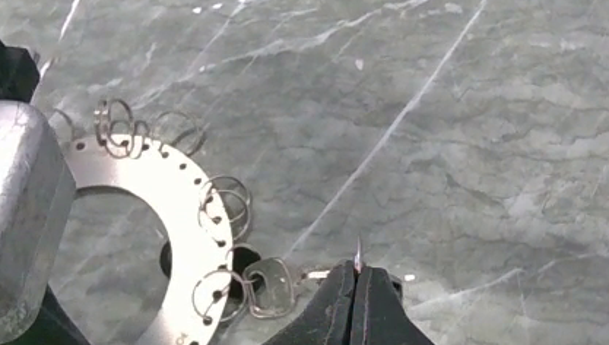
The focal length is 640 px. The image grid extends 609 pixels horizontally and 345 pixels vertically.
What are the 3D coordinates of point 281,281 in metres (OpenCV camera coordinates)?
(-0.009, 0.047, 0.277)

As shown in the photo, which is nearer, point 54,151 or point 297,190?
point 54,151

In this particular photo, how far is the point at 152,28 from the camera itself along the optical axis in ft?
1.130

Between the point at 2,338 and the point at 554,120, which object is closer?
the point at 2,338

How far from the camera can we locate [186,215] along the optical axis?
29.5cm

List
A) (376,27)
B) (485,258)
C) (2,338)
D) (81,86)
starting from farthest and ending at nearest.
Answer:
1. (81,86)
2. (376,27)
3. (485,258)
4. (2,338)

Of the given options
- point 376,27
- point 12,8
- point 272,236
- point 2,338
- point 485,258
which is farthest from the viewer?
point 12,8

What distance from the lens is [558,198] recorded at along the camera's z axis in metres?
0.264

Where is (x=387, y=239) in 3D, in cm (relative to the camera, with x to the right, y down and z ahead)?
(3.7, 2.9, 27.4)

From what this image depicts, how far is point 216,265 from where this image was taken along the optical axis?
28.0 centimetres

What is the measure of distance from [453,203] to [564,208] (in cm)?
4.8

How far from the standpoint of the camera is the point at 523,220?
0.263 m

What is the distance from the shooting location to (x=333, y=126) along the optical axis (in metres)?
0.300

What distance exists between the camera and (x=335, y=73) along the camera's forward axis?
311mm

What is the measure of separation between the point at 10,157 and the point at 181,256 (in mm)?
172

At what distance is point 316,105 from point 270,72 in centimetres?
3.1

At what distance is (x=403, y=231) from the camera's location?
0.274 meters

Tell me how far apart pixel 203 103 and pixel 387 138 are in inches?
3.67

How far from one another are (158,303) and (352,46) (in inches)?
5.95

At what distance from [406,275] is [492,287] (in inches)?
1.44

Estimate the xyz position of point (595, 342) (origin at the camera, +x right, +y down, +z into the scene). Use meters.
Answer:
(0.117, 0.068, 0.239)

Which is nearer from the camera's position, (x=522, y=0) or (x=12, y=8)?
(x=522, y=0)

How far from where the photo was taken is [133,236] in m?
0.302
